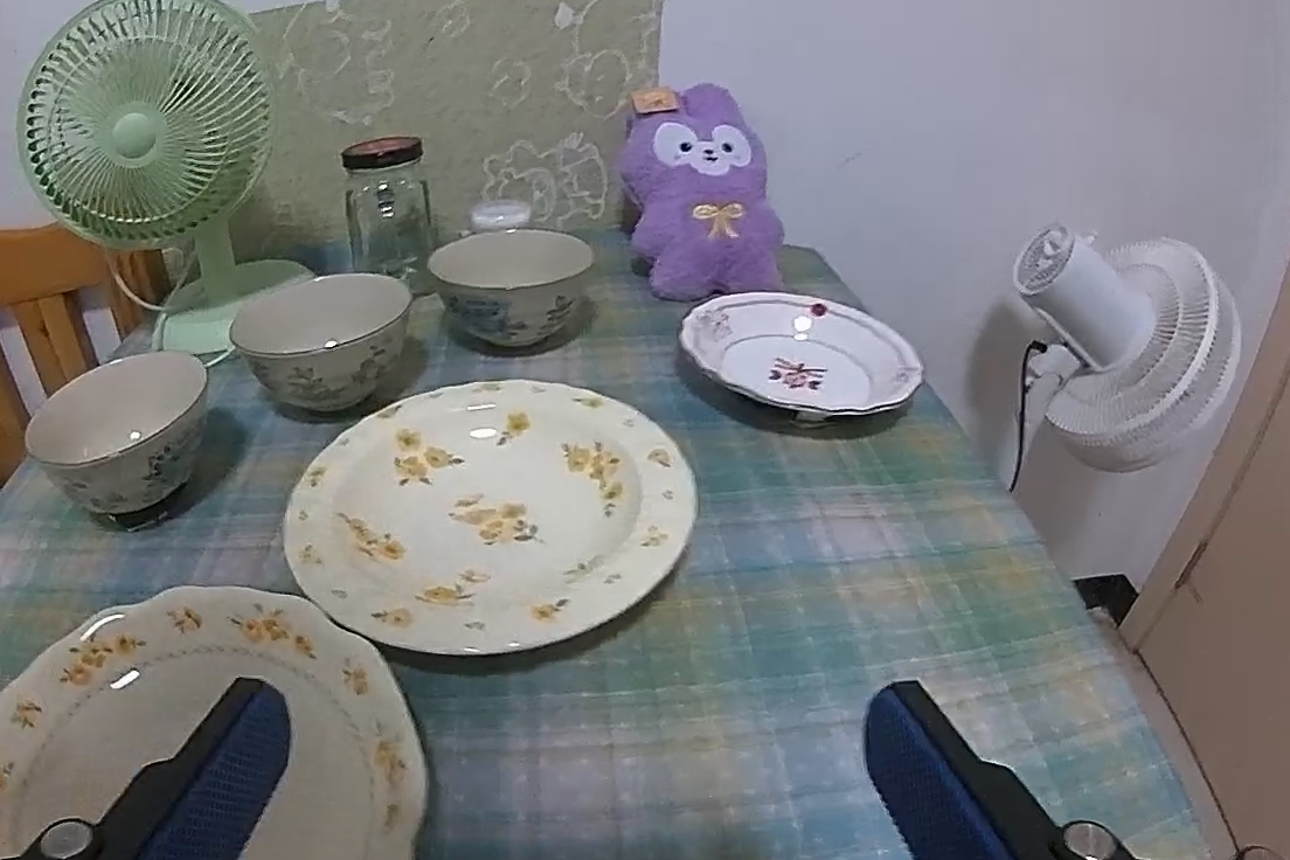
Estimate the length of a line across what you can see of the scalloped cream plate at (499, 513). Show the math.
Actual span ≈ 20.4 cm
Edge pixels: (287, 546), (694, 488)
Span in pixels = √((694 − 287)² + (546 − 488)²) = 411 px
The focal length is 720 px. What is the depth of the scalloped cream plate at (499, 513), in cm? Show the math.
Depth = focal length × actual span ÷ span in pixels = 720 × 20.4 ÷ 411 = 35.7 cm
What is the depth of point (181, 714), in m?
0.276
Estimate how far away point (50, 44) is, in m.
0.346
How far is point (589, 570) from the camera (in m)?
0.320
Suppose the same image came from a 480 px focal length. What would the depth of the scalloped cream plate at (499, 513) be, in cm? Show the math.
Depth = focal length × actual span ÷ span in pixels = 480 × 20.4 ÷ 411 = 23.8 cm
